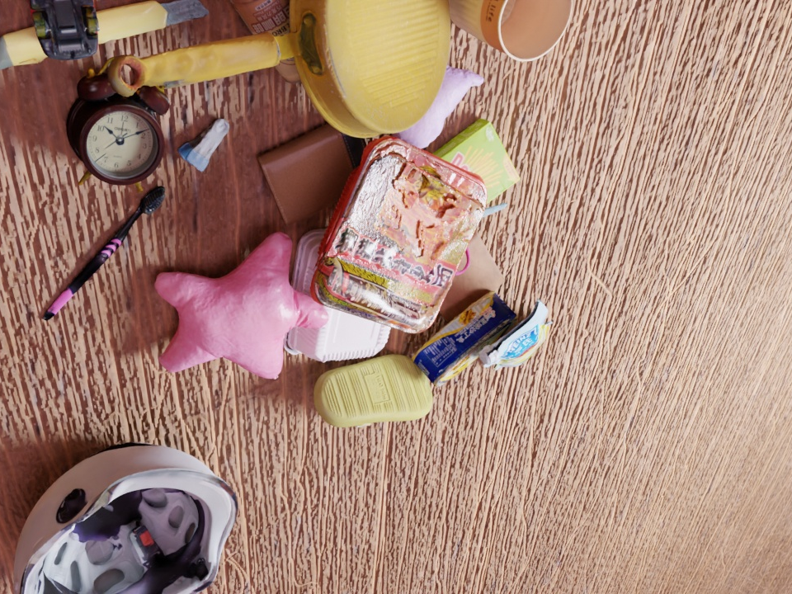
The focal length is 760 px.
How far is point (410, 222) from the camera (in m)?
0.77
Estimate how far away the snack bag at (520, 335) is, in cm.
102.6
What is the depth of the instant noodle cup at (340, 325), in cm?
90.9
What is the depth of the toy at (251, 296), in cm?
84.3
